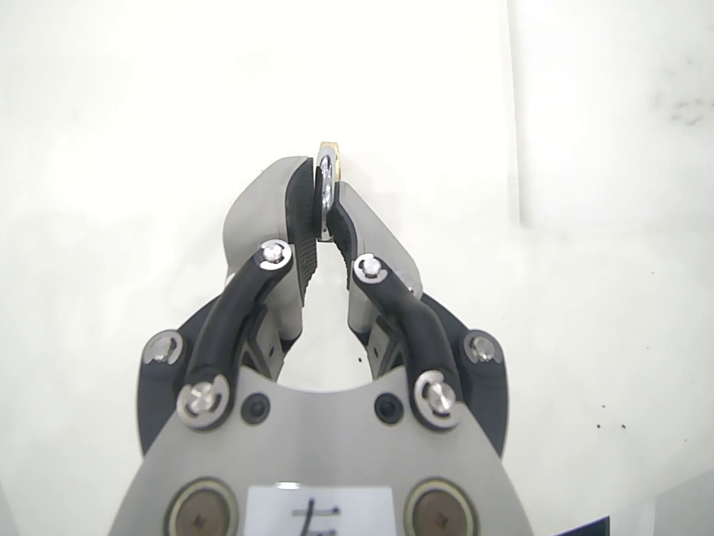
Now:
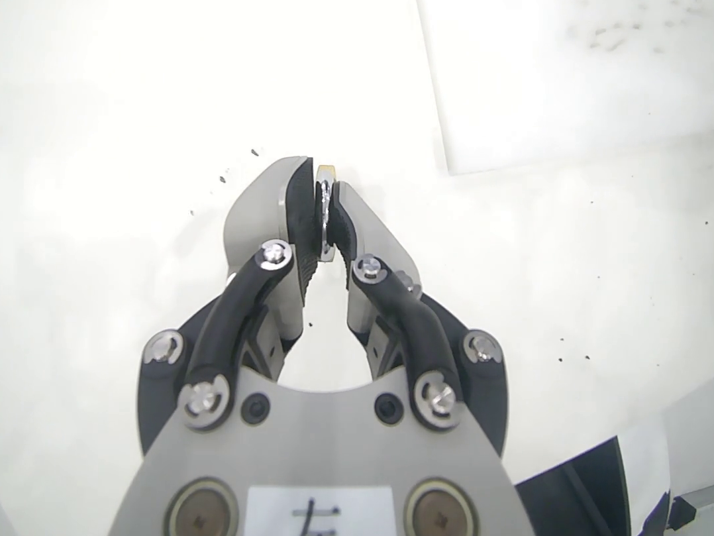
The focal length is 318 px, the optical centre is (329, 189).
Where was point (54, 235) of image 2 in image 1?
[113, 226]
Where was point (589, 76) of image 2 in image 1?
[667, 147]
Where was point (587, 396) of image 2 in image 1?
[615, 464]
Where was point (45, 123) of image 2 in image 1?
[122, 111]
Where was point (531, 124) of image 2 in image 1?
[608, 187]
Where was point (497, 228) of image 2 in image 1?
[560, 286]
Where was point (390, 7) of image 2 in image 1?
[487, 49]
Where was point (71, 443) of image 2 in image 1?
[90, 441]
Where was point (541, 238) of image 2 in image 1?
[600, 303]
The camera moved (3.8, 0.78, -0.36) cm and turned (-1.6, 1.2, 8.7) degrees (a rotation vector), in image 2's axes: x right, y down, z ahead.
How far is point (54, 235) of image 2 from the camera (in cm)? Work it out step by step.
Match in image 1: (113, 226)
Lens distortion: too large to triangulate
Depth by eye ≈ 17.5 cm
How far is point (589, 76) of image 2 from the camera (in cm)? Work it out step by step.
Match in image 1: (667, 147)
Lens distortion: too large to triangulate
Depth by eye ≈ 18.9 cm
